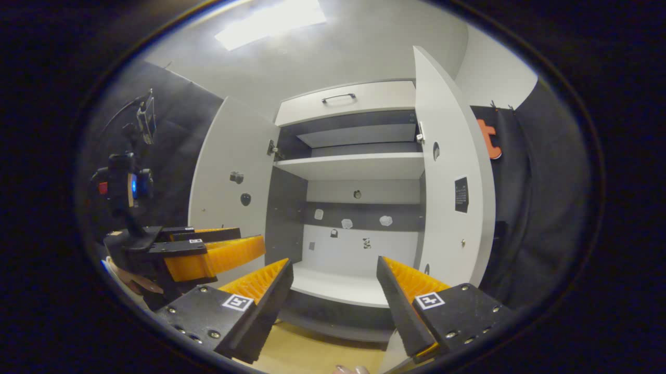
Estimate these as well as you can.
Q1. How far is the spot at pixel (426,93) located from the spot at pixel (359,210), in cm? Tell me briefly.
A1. ~54.8 centimetres

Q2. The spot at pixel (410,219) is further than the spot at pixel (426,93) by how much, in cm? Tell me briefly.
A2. Looks like 37.7 centimetres.

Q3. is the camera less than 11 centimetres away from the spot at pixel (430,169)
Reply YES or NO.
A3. NO

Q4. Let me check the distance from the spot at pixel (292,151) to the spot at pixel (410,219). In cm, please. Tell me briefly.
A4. ~55.9 centimetres

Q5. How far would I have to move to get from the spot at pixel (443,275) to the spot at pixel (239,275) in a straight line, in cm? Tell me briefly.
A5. ~50.0 centimetres

